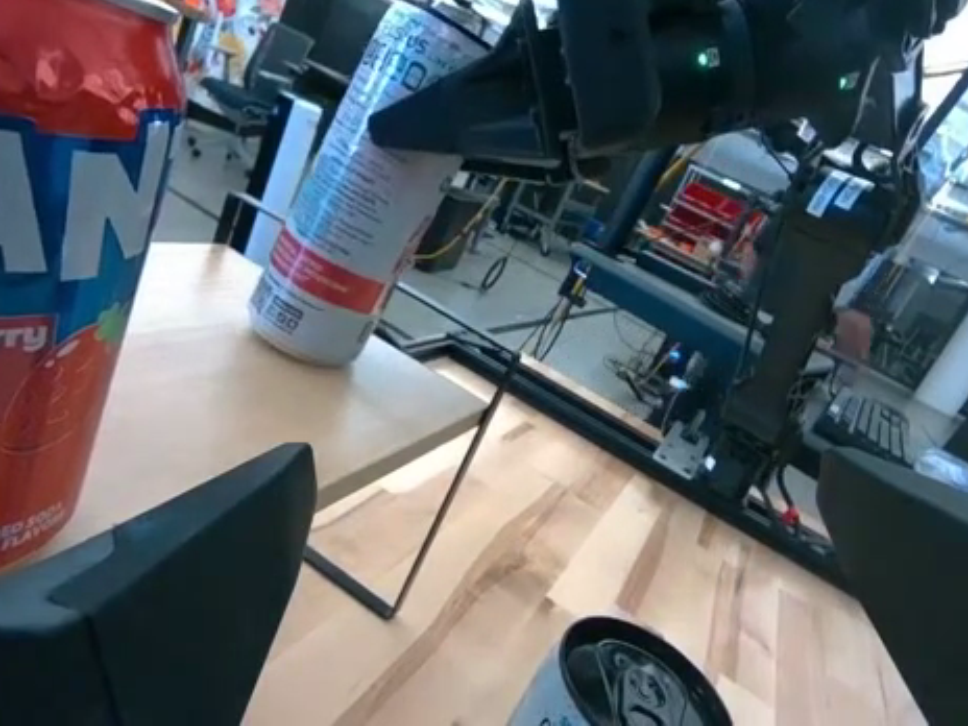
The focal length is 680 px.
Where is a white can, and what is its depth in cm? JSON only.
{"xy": [370, 192], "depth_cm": 27.3}
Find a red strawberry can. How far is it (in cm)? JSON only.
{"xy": [9, 97], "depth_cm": 10.3}
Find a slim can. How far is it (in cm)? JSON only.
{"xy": [616, 681], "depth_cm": 19.2}
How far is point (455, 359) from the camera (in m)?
0.855
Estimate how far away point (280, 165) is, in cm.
255.3
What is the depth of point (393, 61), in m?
0.261
